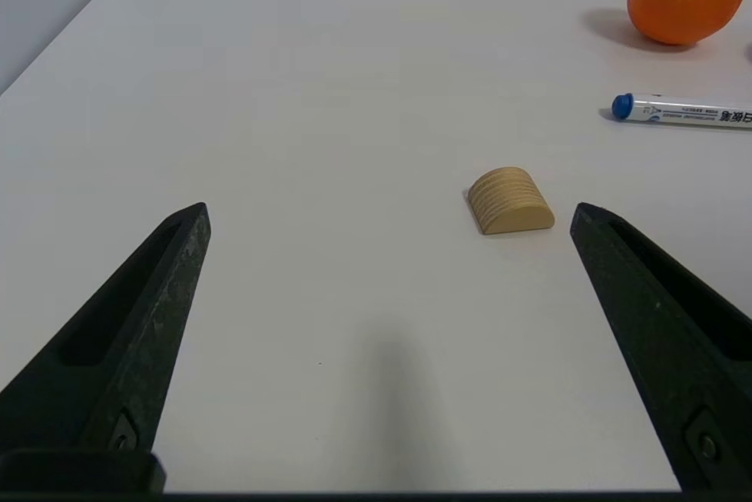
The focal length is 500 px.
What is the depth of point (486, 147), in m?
0.293
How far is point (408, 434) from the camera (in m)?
0.176
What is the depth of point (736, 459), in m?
0.070
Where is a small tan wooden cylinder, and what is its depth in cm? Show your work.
Location: (505, 199)
Opposite edges: (470, 203), (541, 196)
Size in pixels = sqrt((541 - 470)^2 + (203 - 196)^2) = 71 px
True size: about 3.4 cm
Distance from the camera = focal length * true size / size in pixels = 500 * 3.4 / 71 = 23.9 cm
